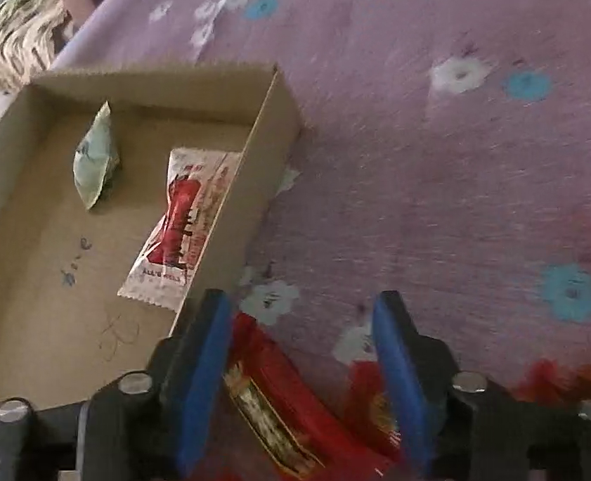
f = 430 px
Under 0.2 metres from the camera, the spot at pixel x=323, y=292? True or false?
True
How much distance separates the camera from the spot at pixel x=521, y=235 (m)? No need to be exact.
0.14 metres
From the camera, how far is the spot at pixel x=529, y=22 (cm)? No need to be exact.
17 centimetres
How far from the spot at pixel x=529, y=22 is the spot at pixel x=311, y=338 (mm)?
177 millimetres
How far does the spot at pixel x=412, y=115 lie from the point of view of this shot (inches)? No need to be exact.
7 inches
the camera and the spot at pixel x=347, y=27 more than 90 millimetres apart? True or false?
True
